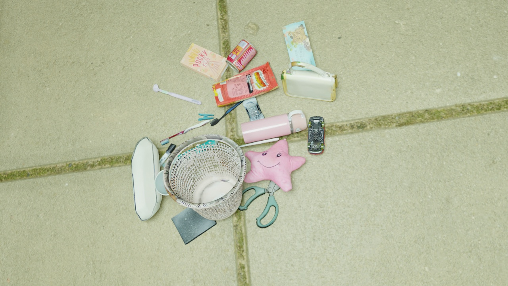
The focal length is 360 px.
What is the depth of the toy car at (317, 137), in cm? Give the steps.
Edges: (316, 116), (315, 154)
Actual size across the line of sight ~ 11.6 cm
Size in the image = sqrt((316 - 315)**2 + (154 - 116)**2) = 38 px
Depth = focal length * actual size / size in the image = 360 * 11.6 / 38 = 109.9 cm
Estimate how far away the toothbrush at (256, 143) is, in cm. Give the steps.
Edges: (238, 146), (279, 138)
Actual size across the line of sight ~ 13.1 cm
Size in the image = sqrt((279 - 238)**2 + (146 - 138)**2) = 42 px
Depth = focal length * actual size / size in the image = 360 * 13.1 / 42 = 112.3 cm
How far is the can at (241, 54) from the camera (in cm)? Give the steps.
Edges: (251, 43), (231, 66)
Actual size across the line of sight ~ 10.1 cm
Size in the image = sqrt((251 - 231)**2 + (66 - 43)**2) = 30 px
Depth = focal length * actual size / size in the image = 360 * 10.1 / 30 = 121.2 cm
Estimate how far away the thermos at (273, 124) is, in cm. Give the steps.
Edges: (242, 134), (306, 119)
Actual size across the line of sight ~ 20.2 cm
Size in the image = sqrt((306 - 242)**2 + (134 - 119)**2) = 66 px
Depth = focal length * actual size / size in the image = 360 * 20.2 / 66 = 110.2 cm
